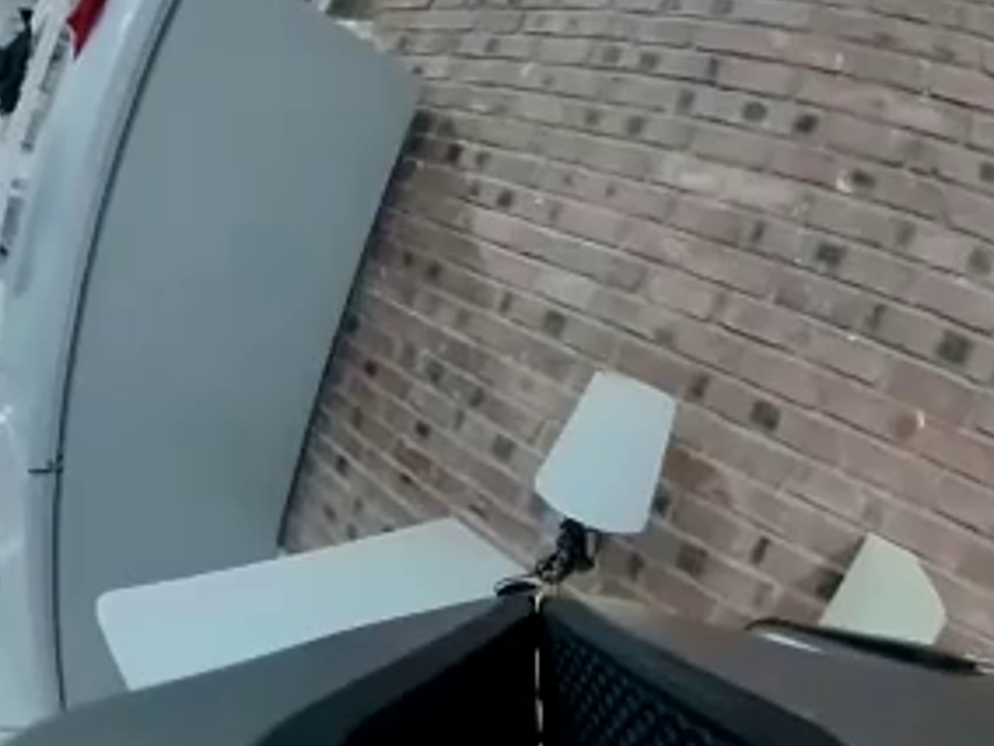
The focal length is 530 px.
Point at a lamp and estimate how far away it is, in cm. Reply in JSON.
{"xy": [600, 478], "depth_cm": 65.3}
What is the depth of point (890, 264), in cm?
64.1
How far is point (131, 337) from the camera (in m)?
0.70
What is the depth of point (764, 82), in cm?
74.2
